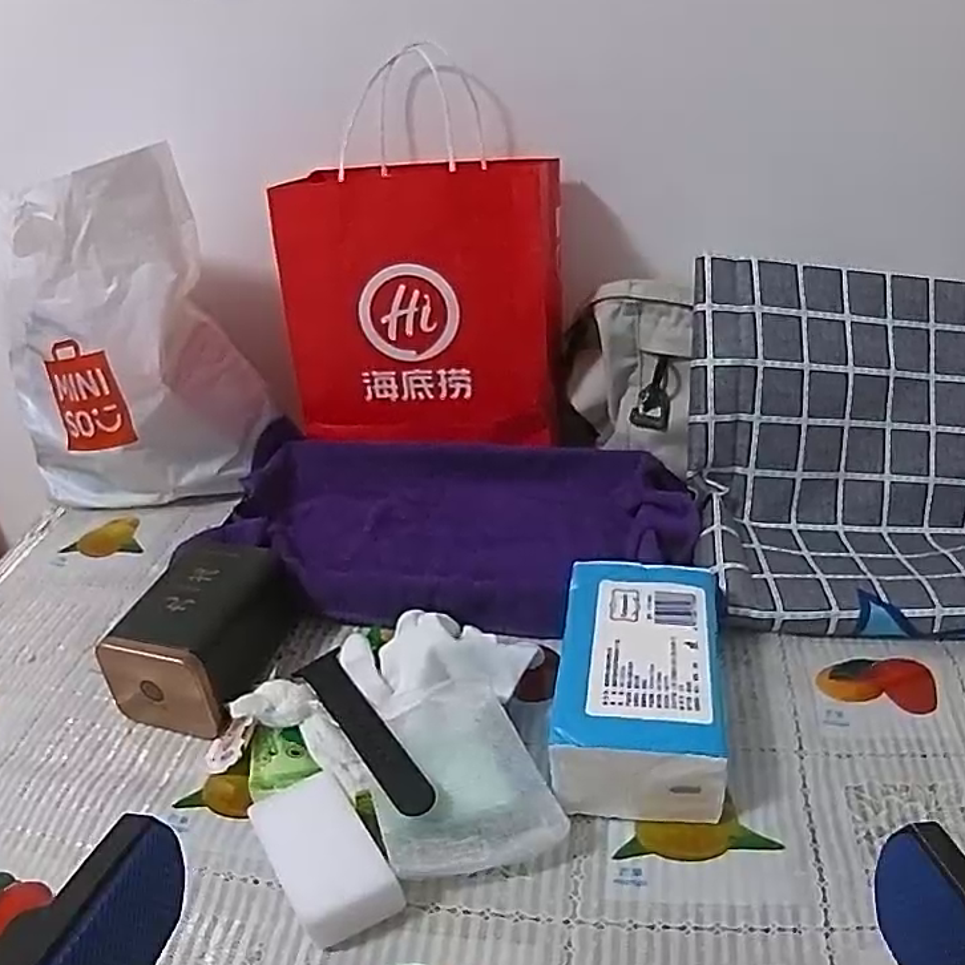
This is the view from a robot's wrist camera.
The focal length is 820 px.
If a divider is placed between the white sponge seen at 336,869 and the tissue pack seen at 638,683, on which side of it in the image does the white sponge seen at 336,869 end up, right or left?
left

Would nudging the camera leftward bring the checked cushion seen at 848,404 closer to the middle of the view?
no

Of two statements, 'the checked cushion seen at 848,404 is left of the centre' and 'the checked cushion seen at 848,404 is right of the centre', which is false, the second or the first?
the first

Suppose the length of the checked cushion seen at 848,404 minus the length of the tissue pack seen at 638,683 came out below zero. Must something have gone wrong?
yes

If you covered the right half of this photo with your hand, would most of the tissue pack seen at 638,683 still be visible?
no

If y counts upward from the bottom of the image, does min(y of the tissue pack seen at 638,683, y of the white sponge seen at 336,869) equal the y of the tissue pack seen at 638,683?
no

